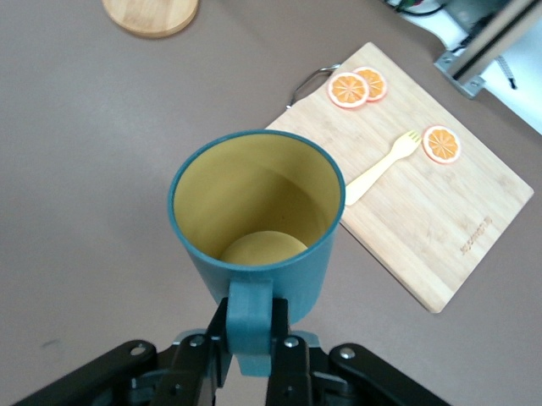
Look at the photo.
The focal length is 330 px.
is the surface at column 273, row 204 more distant from the lens than the surface at column 41, row 217
No

How far away does the surface at column 240, row 18 sit from the point where this was shot?
About 0.504 m

How far is the surface at column 245, row 103 from where the picture was taken?
About 0.469 m

Which has the larger depth value, the surface at column 515, row 93 or the surface at column 436, row 196?
The surface at column 515, row 93

